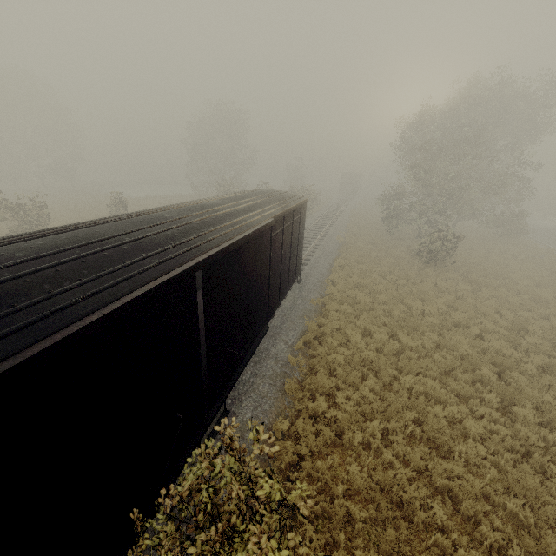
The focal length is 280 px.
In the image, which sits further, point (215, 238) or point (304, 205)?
point (304, 205)

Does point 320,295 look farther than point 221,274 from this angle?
Yes

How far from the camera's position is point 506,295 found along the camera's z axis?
16094mm

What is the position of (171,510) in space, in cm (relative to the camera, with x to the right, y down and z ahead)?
(-138, 301, 361)

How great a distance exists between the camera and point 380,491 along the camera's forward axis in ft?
21.3

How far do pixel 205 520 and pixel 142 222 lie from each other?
4.76 meters

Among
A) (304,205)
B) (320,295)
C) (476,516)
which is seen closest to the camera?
(476,516)

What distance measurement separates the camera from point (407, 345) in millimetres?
11266

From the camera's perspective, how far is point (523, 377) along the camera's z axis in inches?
391

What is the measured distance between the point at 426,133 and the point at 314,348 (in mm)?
22791

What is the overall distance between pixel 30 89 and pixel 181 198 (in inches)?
1010

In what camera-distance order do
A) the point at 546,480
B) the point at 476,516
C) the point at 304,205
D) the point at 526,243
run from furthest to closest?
the point at 526,243 → the point at 304,205 → the point at 546,480 → the point at 476,516

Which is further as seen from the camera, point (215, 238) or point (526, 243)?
point (526, 243)

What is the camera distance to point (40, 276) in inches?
121

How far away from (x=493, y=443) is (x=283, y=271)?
7.90 metres

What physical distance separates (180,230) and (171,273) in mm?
1747

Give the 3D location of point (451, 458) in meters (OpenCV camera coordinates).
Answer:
(4.42, 4.60, 7.09)

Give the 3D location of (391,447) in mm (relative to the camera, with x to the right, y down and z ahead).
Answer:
(2992, 4482, 7336)

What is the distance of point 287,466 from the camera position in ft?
22.5

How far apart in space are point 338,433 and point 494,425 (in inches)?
189

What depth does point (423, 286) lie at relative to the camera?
55.2 feet
